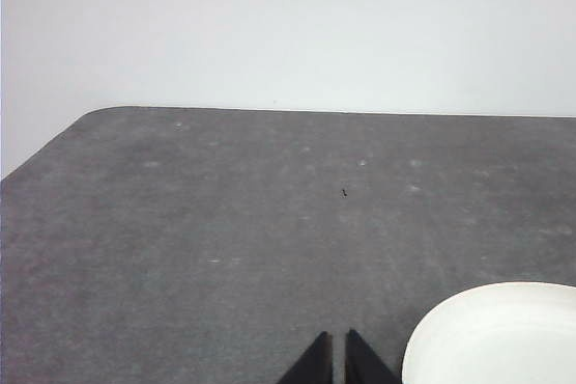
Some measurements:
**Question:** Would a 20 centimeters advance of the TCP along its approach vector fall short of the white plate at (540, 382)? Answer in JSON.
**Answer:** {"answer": false}

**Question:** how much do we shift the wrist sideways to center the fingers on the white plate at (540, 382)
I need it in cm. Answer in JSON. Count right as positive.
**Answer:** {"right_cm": 11.9}

